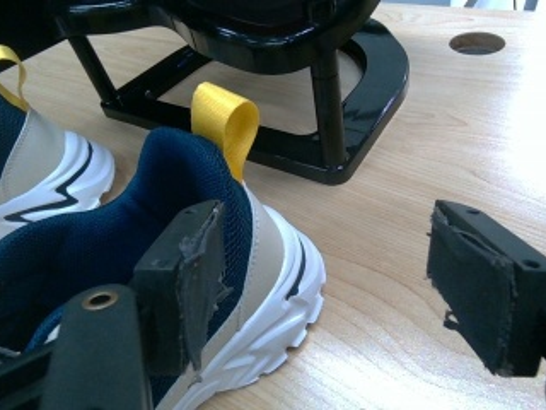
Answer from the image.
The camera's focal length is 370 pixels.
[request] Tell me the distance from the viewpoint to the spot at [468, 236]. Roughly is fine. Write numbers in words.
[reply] eight centimetres
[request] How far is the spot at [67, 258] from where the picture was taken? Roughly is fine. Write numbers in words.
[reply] fifteen centimetres
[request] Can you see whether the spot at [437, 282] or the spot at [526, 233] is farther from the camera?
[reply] the spot at [526, 233]
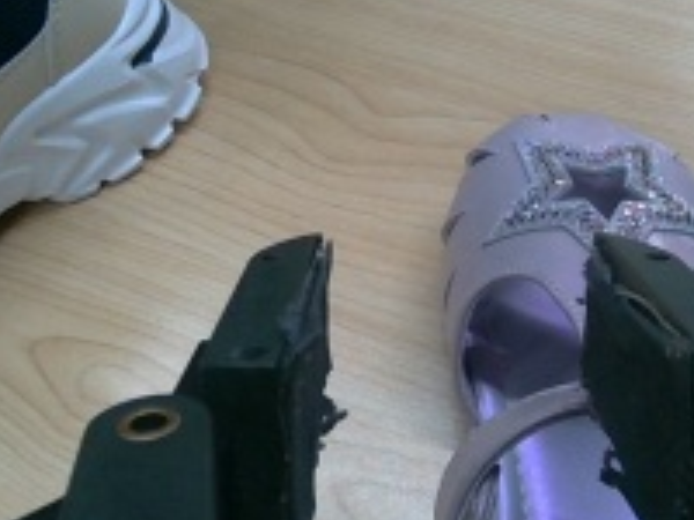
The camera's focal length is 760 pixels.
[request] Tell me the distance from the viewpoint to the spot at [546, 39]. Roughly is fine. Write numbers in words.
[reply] twenty-seven centimetres
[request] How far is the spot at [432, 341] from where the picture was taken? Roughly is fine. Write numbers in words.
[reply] twenty centimetres
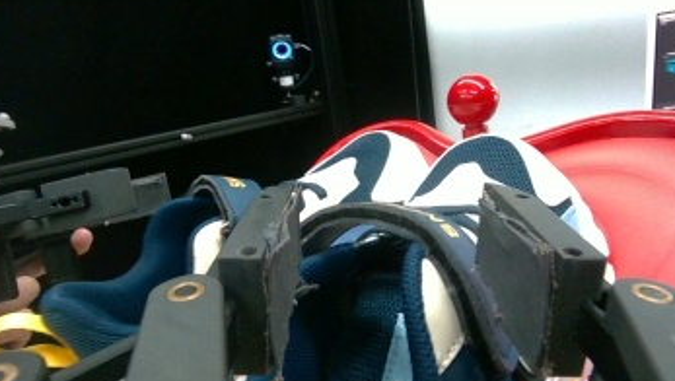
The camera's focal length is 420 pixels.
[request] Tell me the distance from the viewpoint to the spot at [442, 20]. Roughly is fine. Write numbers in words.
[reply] one hundred fifty-nine centimetres
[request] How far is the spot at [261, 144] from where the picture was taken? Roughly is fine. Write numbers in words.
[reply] one hundred thirty-two centimetres
